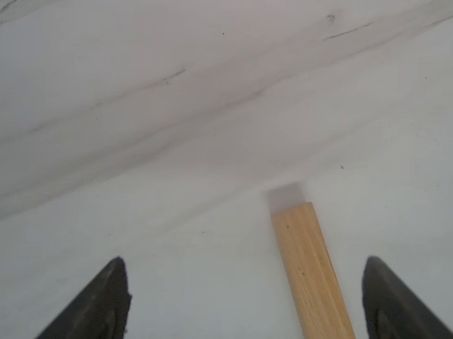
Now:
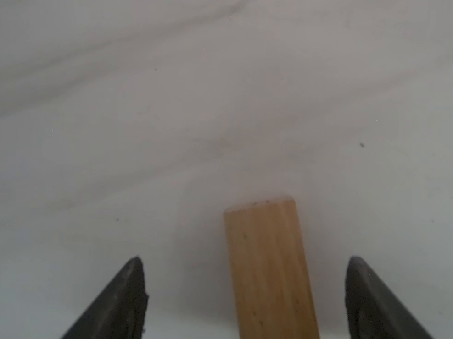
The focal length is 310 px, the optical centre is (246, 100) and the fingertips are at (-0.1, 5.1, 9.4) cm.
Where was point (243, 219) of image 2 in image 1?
[285, 217]
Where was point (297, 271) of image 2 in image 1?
[319, 242]
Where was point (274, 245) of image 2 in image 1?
[304, 229]
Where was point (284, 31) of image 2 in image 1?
[290, 104]
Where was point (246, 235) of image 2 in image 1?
[287, 225]
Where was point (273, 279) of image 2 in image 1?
[306, 248]
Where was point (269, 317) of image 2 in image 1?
[307, 270]
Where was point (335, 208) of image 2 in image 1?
[333, 205]
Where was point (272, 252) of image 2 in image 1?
[304, 233]
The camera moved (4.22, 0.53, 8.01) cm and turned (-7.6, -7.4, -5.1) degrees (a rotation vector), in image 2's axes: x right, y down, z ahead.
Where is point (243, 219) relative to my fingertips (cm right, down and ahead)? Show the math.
In image 1: (285, 217)
Lens distortion: small
Corrected for the turn = (285, 217) rotated by (7.6, 7.4, 5.1) degrees = (315, 179)
Parallax in x = 315 - 243 = 72 px
Pixels from centre = 315 - 246 = 69 px
Depth = (focal length * move right - pixels from centre * move ahead) / parallax = (310 * 4.22 - 69 * 8.01) / 72 = (1308.2 - 552.69) / 72 = 755.51 / 72 = 10.5 cm
Right of the camera: about -0.1 cm
Down from the camera: about 3.8 cm
From the fingertips = (right, down, depth) - fingertips = (-0.1, 3.8, 10.5) - (-0.1, 5.1, 9.4) = (0.0, -1.3, 1.1) cm
Would the fingertips close on that exact spot? no
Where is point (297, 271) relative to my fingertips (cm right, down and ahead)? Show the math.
In image 1: (319, 242)
Lens distortion: small
Corrected for the turn = (319, 242) rotated by (7.6, 7.4, 5.1) degrees = (347, 206)
Parallax in y = 206 - 271 = -65 px
Pixels from centre = 206 - 100 = 106 px
Depth = (focal length * move down - pixels from centre * move ahead) / parallax = (310 * 0.53 - 106 * 8.01) / (-65) = (164.3 - 849.06) / (-65) = -684.76 / (-65) = 10.5 cm
Right of the camera: about 1.7 cm
Down from the camera: about 5.4 cm
From the fingertips = (right, down, depth) - fingertips = (1.7, 5.4, 10.5) - (-0.1, 5.1, 9.4) = (1.8, 0.3, 1.1) cm
Would the fingertips close on that exact spot? maybe
